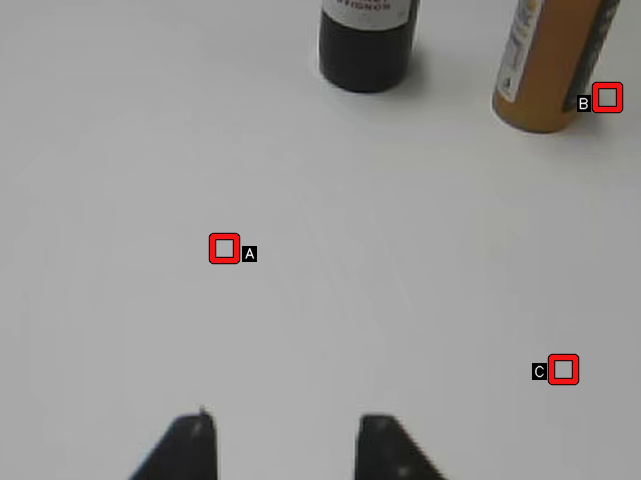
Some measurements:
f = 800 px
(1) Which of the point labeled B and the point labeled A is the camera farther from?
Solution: That's the point labeled B.
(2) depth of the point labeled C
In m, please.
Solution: 0.372 m, roughly.
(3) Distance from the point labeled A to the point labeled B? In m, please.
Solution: About 0.255 m apart.
